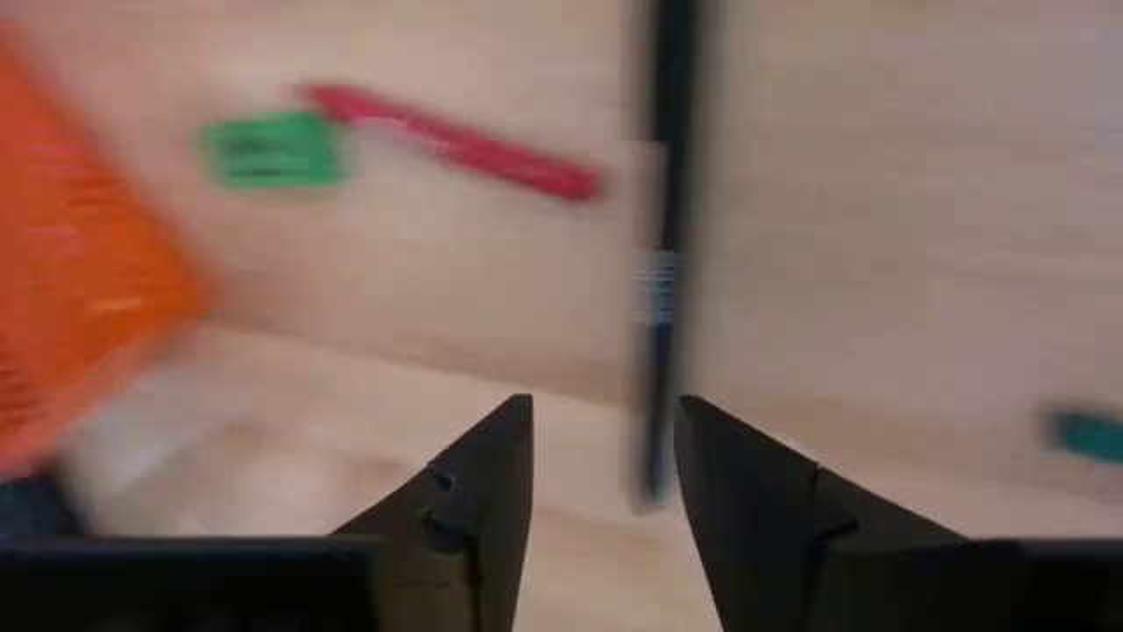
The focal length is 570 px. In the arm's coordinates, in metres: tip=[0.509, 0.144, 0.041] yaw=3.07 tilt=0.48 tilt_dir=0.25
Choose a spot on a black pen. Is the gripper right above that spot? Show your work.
Black pen: at (662, 246)
Spot straight below the gripper: (673, 322)
Gap right in the image ≈ -0.004 m
Gap up in the image ≈ 0.019 m
Image right, in the arm's axes = (cos(yaw), sin(yaw)) = (cos(3.07), sin(3.07)) = (-0.997, 0.072)
Image up, in the arm's axes = (-sin(yaw), cos(yaw)) = (-0.072, -0.997)
Move = gap right × image right + gap up × image up = -0.004 × (-0.997, 0.072) + 0.019 × (-0.072, -0.997) = (0.003, -0.019) m
Goal = tip + move = (0.509, 0.144) + (0.003, -0.019) = (0.512, 0.125) m
Length of the move = √(0.003² + (-0.019)²) = 0.019 m
Lined up (within 0.02 m)? 0.019 < 0.02, so yes
